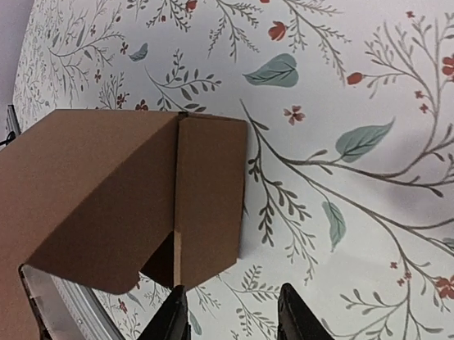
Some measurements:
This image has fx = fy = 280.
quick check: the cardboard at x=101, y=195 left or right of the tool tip That's left.
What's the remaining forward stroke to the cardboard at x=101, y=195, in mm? 19 mm from the fingertips.
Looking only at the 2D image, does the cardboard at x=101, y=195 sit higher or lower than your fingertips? The cardboard at x=101, y=195 is higher in the 2D image.
